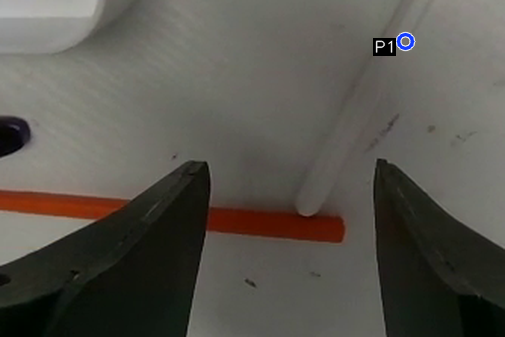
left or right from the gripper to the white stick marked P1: Right.
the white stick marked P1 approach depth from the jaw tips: 0.045 meters.
